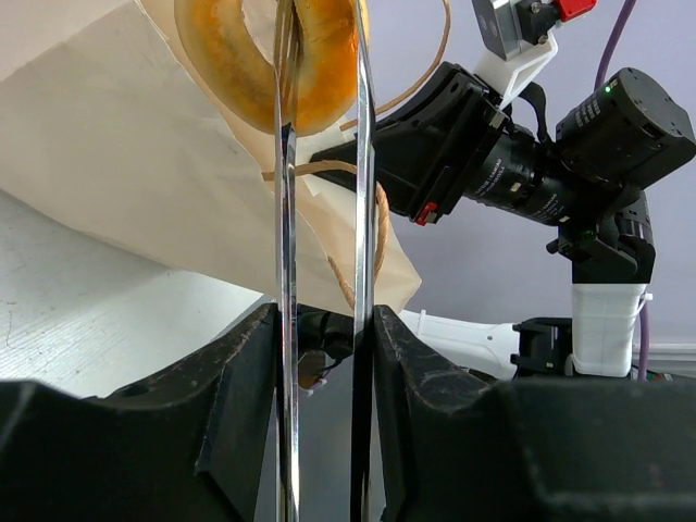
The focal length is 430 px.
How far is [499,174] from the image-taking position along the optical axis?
0.29m

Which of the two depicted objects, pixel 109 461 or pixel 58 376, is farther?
pixel 58 376

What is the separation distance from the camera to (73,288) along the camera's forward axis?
416 millimetres

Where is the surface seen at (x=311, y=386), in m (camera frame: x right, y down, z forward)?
(-0.047, 0.201, 0.706)

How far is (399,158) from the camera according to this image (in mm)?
299

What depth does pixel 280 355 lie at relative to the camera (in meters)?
0.14

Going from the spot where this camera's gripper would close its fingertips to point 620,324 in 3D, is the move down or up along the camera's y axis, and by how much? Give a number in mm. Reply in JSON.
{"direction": "down", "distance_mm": 40}

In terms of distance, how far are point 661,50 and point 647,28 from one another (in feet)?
0.11

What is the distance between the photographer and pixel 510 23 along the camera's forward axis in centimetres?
25.2

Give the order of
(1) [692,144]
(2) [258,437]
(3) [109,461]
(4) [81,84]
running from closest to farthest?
(3) [109,461] < (2) [258,437] < (4) [81,84] < (1) [692,144]

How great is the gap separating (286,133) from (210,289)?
1.464 ft

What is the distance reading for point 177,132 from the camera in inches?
8.85

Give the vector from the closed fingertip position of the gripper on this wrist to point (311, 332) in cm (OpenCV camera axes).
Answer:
(-3.7, 8.4, 49.3)

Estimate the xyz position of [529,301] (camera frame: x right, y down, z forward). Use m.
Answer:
(0.361, 0.070, 0.812)

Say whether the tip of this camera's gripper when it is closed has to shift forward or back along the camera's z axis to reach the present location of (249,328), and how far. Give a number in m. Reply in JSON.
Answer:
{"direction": "back", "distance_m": 0.035}

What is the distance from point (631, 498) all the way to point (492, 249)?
0.81 m

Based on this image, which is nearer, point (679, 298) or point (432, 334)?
point (432, 334)

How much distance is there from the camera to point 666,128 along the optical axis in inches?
10.08

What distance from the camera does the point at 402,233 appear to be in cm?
84.4

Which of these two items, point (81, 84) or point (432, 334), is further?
point (432, 334)

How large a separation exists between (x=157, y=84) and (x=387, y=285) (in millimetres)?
215

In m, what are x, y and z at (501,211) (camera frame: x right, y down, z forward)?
(0.285, -0.094, 0.749)

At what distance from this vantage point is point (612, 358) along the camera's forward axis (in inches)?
17.47

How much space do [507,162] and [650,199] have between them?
0.51m

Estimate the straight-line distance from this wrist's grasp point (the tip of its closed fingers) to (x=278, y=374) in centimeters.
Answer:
2.8

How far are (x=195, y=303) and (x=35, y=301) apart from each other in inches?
7.04

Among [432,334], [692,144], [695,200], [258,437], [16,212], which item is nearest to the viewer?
[258,437]
